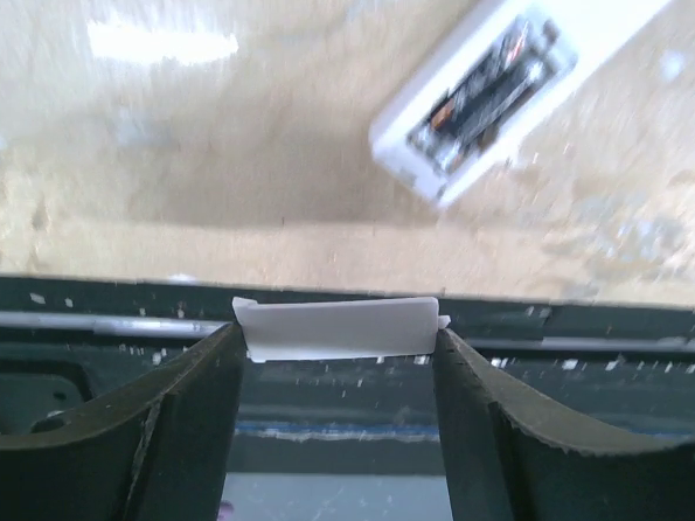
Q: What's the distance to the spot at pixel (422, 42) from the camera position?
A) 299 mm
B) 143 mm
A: B
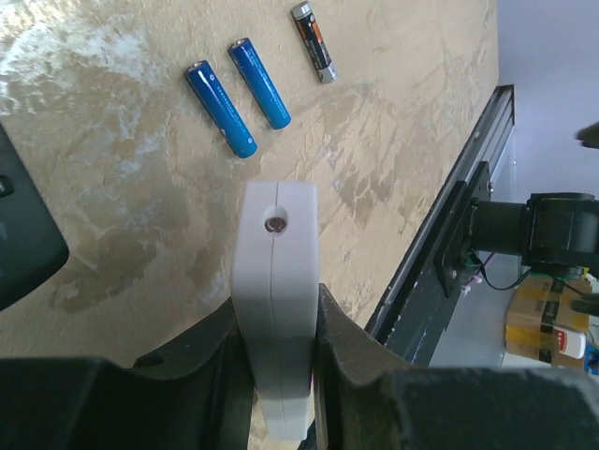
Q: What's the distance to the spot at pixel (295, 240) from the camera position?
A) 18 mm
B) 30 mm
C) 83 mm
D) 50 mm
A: C
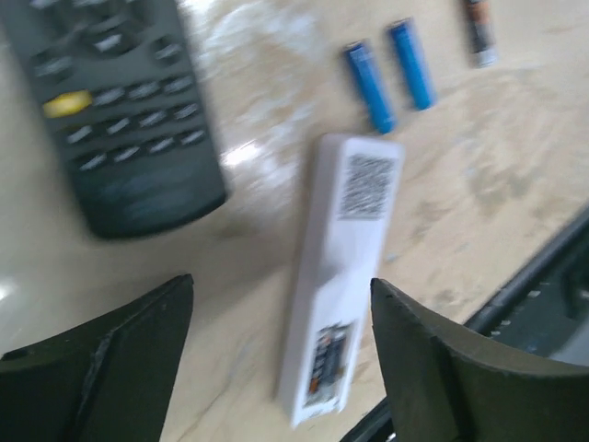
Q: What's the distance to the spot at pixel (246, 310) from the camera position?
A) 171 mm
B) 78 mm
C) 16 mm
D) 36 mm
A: A
